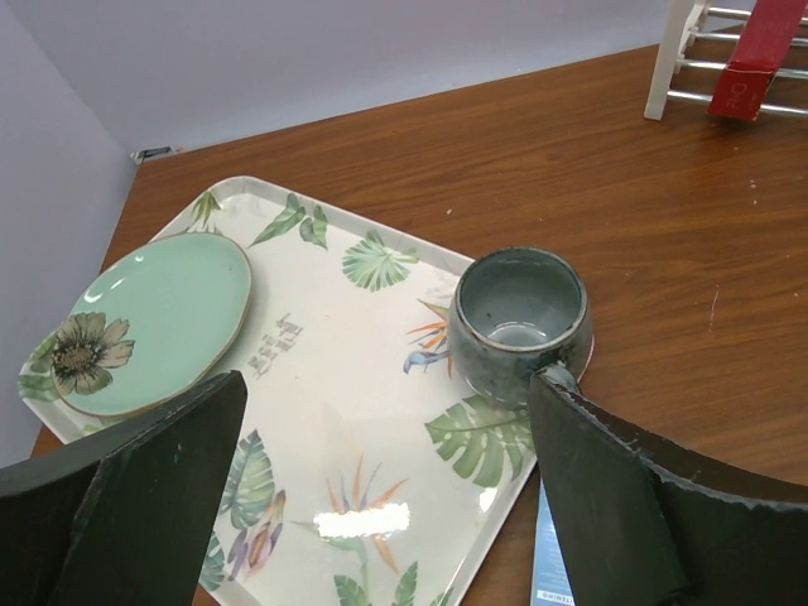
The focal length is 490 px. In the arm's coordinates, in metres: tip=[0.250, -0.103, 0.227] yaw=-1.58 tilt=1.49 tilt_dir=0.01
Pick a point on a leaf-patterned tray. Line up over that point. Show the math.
Leaf-patterned tray: pixel (376, 479)
Spot straight below the gripper: (464, 538)
Error right in the image: about -0.058 m
Error up in the image: about 0.041 m
Image right, in the arm's axes = (cos(yaw), sin(yaw)) = (cos(-1.58), sin(-1.58)) = (-0.009, -1.000)
Image up, in the arm's axes = (-sin(yaw), cos(yaw)) = (1.000, -0.009)
Move = error right * image right + error up * image up = -0.058 * (-0.009, -1.000) + 0.041 * (1.000, -0.009) = (0.042, 0.058) m
Goal = tip + move = (0.250, -0.103) + (0.042, 0.058) = (0.292, -0.045) m
Length of the move = sqrt(0.042^2 + 0.058^2) = 0.072 m
Lined up to begin with (within 0.02 m)? 0.072 >= 0.02, so no
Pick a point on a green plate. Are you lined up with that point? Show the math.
Green plate: pixel (142, 335)
Spot straight below the gripper: (464, 538)
Error right in the image: about -0.285 m
Error up in the image: about 0.184 m
Image right, in the arm's axes = (cos(yaw), sin(yaw)) = (cos(-1.58), sin(-1.58)) = (-0.009, -1.000)
Image up, in the arm's axes = (-sin(yaw), cos(yaw)) = (1.000, -0.009)
Move = error right * image right + error up * image up = -0.285 * (-0.009, -1.000) + 0.184 * (1.000, -0.009) = (0.187, 0.283) m
Goal = tip + move = (0.250, -0.103) + (0.187, 0.283) = (0.437, 0.180) m
Length of the move = sqrt(0.187^2 + 0.283^2) = 0.339 m
Lined up (within 0.02 m)? 0.339 >= 0.02, so no
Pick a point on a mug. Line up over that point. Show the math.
Mug: pixel (520, 318)
Spot straight below the gripper: (464, 538)
Error right in the image: about 0.057 m
Error up in the image: about 0.149 m
Image right, in the arm's axes = (cos(yaw), sin(yaw)) = (cos(-1.58), sin(-1.58)) = (-0.009, -1.000)
Image up, in the arm's axes = (-sin(yaw), cos(yaw)) = (1.000, -0.009)
Move = error right * image right + error up * image up = 0.057 * (-0.009, -1.000) + 0.149 * (1.000, -0.009) = (0.148, -0.058) m
Goal = tip + move = (0.250, -0.103) + (0.148, -0.058) = (0.398, -0.161) m
Length of the move = sqrt(0.148^2 + (-0.058)^2) = 0.159 m
Lined up to begin with (within 0.02 m)? 0.159 >= 0.02, so no
